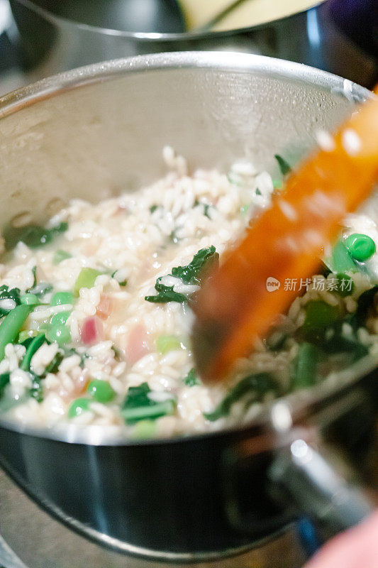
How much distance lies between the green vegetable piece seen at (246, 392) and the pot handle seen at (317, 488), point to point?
Around 10.1 centimeters.

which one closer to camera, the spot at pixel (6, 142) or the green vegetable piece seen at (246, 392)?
The green vegetable piece seen at (246, 392).

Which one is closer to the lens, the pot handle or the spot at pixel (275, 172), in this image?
The pot handle.

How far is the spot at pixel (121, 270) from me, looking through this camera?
Around 52.8 centimeters.

